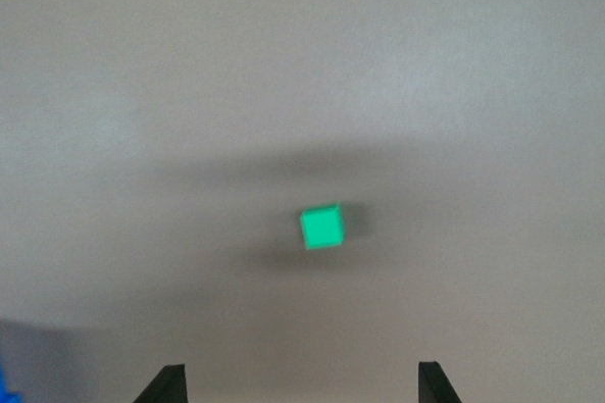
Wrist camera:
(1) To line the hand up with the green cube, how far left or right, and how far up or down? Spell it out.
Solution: right by one centimetre and up by three centimetres
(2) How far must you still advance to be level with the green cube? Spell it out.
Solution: twenty-three centimetres
